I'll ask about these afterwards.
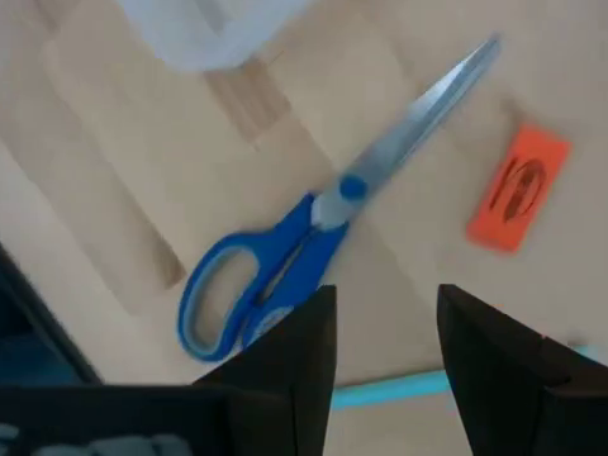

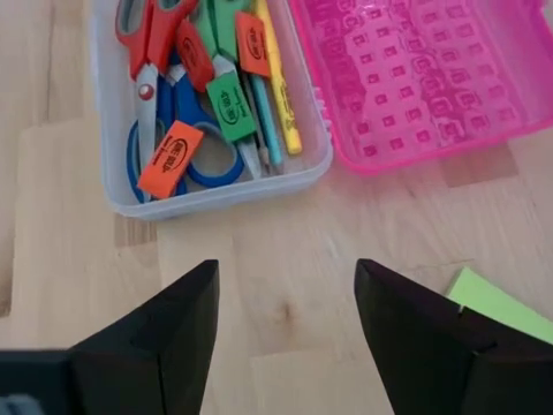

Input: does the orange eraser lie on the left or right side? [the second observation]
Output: Left.
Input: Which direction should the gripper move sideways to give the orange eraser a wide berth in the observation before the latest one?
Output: Left.
